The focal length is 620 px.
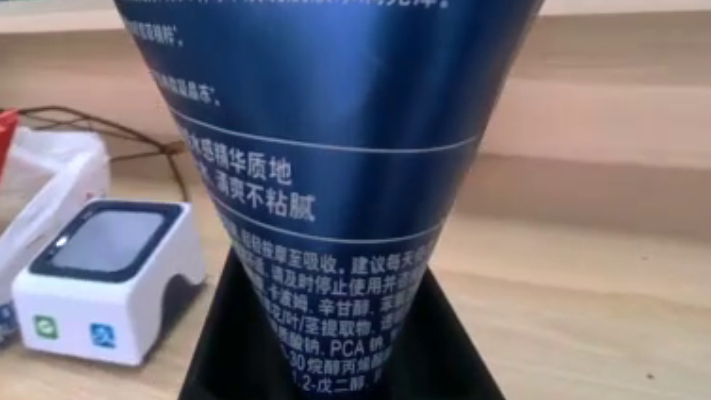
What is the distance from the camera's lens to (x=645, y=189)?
543 millimetres

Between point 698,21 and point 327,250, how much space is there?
21.26 inches

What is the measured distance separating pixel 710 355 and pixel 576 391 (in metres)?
0.08

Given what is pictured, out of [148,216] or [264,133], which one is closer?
[264,133]

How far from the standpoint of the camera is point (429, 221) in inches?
2.76

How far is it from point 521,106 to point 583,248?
17.2 centimetres

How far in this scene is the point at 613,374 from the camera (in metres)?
0.37

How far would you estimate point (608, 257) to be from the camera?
463 mm

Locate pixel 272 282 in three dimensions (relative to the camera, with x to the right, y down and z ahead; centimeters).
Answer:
(-1.0, 1.0, 7.3)

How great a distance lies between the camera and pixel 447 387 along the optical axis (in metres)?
0.09

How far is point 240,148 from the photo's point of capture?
63mm

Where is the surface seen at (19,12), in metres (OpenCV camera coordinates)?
(-0.390, -0.219, 0.687)

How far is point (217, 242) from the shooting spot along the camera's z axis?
20.69 inches

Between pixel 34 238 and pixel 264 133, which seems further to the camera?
pixel 34 238

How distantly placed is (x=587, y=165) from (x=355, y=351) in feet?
1.82

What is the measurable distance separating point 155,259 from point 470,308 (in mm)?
213

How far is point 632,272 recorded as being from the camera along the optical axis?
446 millimetres

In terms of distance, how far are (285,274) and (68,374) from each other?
0.38m

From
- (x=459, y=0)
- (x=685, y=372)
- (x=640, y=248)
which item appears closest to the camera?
(x=459, y=0)

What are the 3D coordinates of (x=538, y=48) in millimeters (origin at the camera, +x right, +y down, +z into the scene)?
(154, -129, 569)

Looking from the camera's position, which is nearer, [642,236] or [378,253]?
[378,253]

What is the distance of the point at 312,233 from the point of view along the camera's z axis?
0.07 m

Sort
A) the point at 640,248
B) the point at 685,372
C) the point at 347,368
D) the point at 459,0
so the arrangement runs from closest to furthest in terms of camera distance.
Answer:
the point at 459,0, the point at 347,368, the point at 685,372, the point at 640,248
